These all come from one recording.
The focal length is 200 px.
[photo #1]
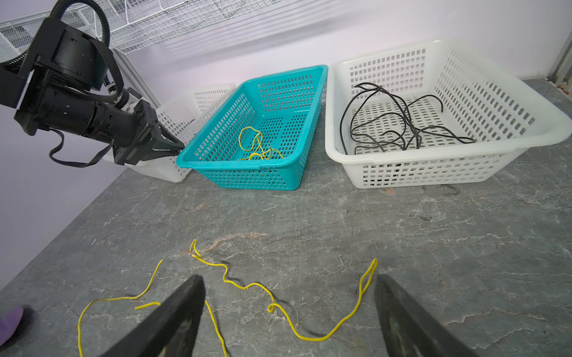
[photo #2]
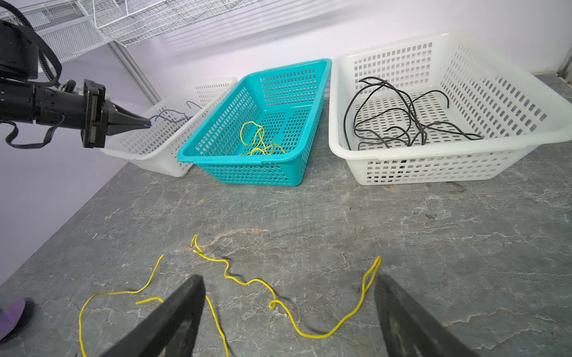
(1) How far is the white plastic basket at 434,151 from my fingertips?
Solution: It's 22.5 cm.
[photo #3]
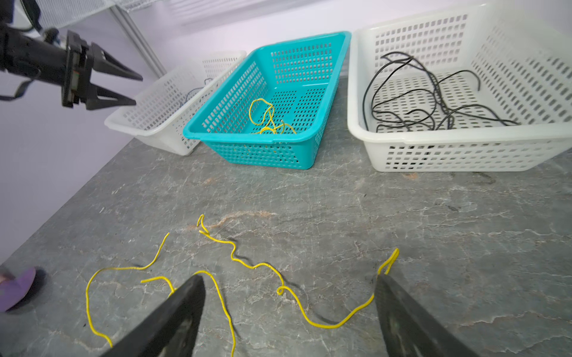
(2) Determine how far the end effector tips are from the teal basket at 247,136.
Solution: The gap is 23.9 cm.
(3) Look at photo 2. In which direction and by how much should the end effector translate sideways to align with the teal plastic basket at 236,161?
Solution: It comes to 8.1 cm to the left.
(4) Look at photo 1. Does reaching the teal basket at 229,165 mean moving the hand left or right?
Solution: Left!
